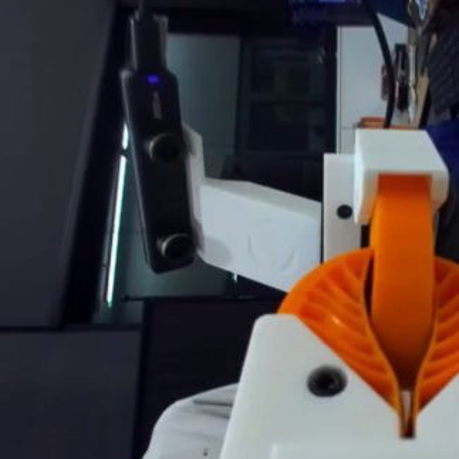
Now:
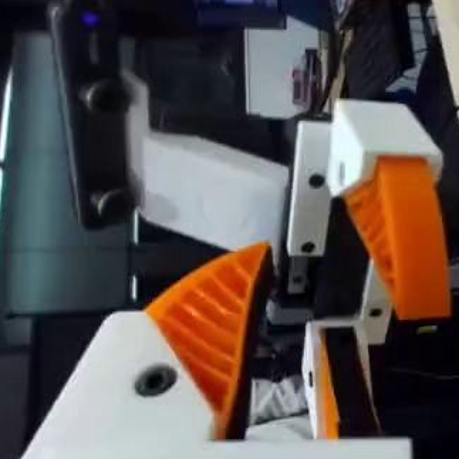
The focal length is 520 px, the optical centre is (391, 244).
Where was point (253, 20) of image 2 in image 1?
[345, 19]
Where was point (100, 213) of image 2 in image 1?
[163, 255]
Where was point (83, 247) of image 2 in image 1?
hidden
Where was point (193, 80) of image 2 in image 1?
[290, 76]
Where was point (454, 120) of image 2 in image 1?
out of view
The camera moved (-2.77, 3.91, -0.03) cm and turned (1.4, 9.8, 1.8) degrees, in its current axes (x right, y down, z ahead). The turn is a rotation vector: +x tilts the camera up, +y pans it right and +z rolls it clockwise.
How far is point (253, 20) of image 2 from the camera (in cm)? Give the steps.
Match in image 1: (345, 19)
Lens distortion: small
Corrected for the turn = (345, 19) rotated by (-1.4, -9.8, -1.8) degrees = (247, 30)
Parallax in y = 30 − 20 = 10 px
Pixels from centre = 30 − 244 = -214 px
Depth = (focal length × move down − pixels from centre × move ahead) / parallax = (520 × 3.91 − (-214) × (-0.03)) / 10 = (2033.2 − 6.42) / 10 = 2026.78 / 10 = 202.7 cm
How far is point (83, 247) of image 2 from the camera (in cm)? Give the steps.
Match in image 1: hidden, so can't triangulate
Estimated depth ≈ 260.3 cm
